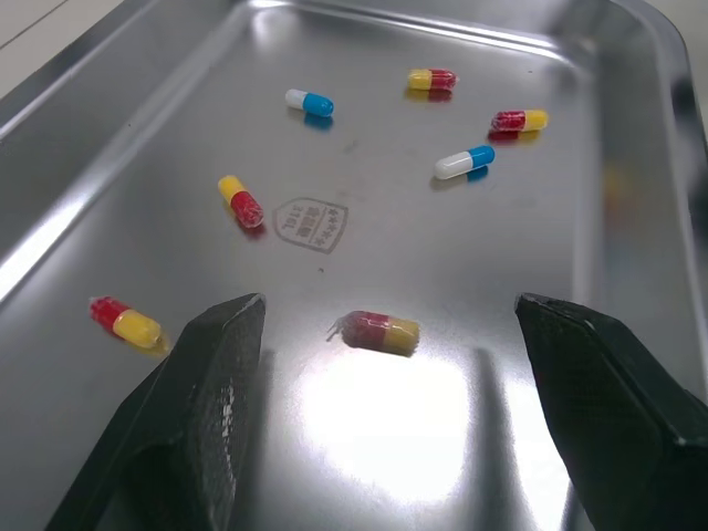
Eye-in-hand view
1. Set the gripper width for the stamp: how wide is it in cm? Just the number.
2.4
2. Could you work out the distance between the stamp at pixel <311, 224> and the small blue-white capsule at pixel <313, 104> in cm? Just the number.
5.5
